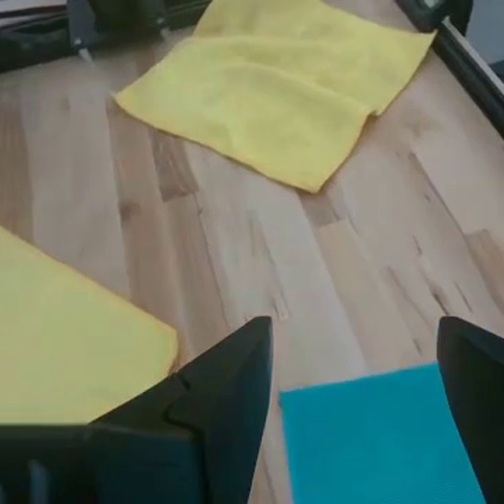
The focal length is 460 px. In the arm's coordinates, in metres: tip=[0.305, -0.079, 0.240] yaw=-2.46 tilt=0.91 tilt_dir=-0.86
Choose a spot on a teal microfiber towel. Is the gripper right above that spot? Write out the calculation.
Teal microfiber towel: pixel (374, 447)
Where the gripper would land: (341, 468)
Gap right in the image ≈ 0.025 m
Gap up in the image ≈ 0.013 m
Image right, in the arm's axes = (cos(yaw), sin(yaw)) = (cos(-2.46), sin(-2.46)) = (-0.777, -0.630)
Image up, in the arm's axes = (-sin(yaw), cos(yaw)) = (0.630, -0.777)
Move = gap right × image right + gap up × image up = 0.025 × (-0.777, -0.630) + 0.013 × (0.630, -0.777) = (-0.011, -0.026) m
Target = tip + move = (0.305, -0.079) + (-0.011, -0.026) = (0.294, -0.105) m
Distance to move = √((-0.011)² + (-0.026)²) = 0.028 m
Lined up (within 0.02 m)? 0.028 ≥ 0.02, so no
